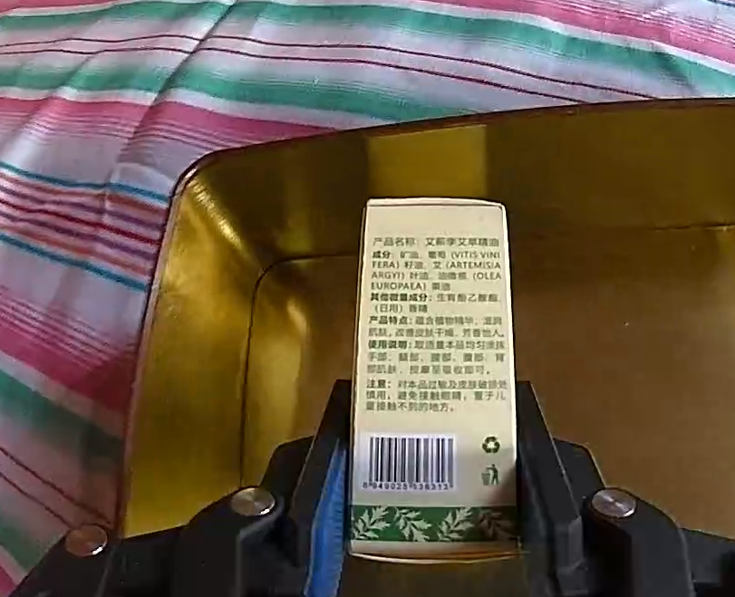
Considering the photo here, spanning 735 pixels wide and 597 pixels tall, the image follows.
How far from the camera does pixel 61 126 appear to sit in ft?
0.69

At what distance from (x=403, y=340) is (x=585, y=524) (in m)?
0.05

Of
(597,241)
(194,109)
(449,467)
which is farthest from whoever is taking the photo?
(194,109)

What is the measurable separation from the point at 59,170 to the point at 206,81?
71 mm

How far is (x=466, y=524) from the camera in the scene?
8.8cm

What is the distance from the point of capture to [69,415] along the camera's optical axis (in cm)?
15.6

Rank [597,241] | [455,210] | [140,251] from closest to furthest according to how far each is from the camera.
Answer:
[455,210]
[597,241]
[140,251]

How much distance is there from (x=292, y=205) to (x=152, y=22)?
0.535 ft

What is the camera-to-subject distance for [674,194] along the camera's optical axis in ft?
0.42

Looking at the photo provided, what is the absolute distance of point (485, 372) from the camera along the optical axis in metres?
0.10

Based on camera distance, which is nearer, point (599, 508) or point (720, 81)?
point (599, 508)

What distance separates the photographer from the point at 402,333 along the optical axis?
106 millimetres

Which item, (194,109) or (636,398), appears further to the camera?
(194,109)

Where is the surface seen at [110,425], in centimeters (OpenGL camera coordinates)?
(-7.8, -3.9, -15.2)

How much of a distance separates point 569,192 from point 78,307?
15.6cm

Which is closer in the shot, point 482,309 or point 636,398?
point 482,309

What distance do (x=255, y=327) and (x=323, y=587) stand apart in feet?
0.28

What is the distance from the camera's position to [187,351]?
114mm

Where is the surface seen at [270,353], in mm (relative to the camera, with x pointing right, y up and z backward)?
(-26, -15, -148)

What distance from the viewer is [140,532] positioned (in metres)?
0.09

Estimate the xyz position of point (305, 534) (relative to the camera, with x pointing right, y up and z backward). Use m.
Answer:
(-0.009, -0.034, -0.075)

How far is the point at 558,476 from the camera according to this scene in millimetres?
80
